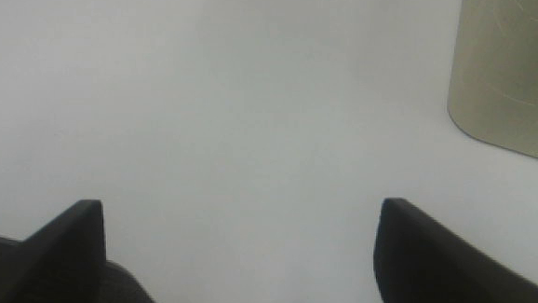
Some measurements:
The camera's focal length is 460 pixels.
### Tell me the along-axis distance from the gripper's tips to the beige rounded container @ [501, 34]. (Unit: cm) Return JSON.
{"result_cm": 20.1}

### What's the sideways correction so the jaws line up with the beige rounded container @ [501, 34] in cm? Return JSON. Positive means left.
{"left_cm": -17.5}

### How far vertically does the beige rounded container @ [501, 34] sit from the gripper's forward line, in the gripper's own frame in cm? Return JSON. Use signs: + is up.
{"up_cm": 0.9}

